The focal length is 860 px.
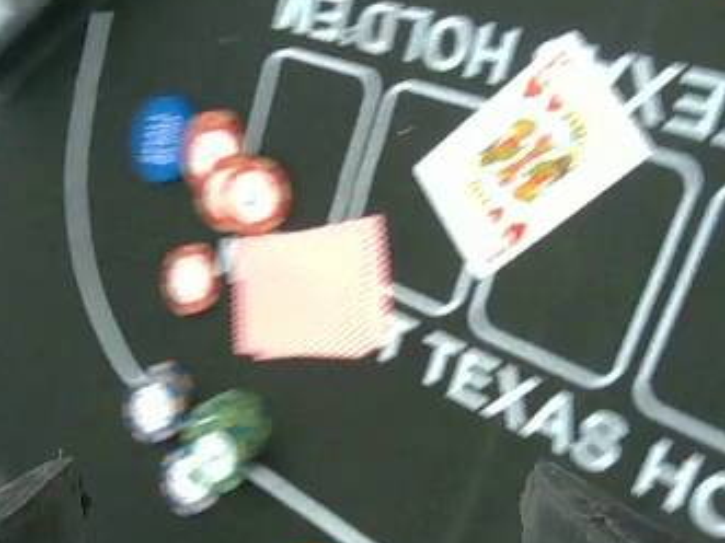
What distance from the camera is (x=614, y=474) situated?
34.9 centimetres

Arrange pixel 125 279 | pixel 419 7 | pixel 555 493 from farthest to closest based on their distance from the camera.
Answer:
pixel 125 279, pixel 419 7, pixel 555 493

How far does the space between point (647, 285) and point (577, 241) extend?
3.4 cm

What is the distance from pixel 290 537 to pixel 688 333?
23.3 centimetres

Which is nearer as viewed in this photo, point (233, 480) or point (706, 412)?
point (706, 412)

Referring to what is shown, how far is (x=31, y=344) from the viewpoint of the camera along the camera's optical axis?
1.955 ft

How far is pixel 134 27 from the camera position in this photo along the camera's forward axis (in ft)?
1.735

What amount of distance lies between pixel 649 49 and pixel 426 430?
18.7cm

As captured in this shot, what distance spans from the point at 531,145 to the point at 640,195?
5.2cm

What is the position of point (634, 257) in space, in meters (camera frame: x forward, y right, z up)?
(0.347, 0.106, 0.005)

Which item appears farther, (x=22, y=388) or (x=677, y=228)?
(x=22, y=388)

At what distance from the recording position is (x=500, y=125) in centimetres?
38.3

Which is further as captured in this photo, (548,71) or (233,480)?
(233,480)

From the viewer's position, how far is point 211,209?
473 millimetres

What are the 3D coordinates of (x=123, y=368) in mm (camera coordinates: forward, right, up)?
(535, -152, -62)

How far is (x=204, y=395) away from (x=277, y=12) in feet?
0.700

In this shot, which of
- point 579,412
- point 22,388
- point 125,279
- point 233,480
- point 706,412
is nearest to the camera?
point 706,412

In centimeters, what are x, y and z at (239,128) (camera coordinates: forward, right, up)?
(47.5, -6.7, 7.7)

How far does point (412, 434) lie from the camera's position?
1.334 feet

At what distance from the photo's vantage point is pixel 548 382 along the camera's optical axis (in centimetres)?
36.7

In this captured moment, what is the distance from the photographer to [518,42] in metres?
0.379

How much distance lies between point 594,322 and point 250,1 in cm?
25.4

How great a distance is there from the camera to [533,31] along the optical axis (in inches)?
14.78
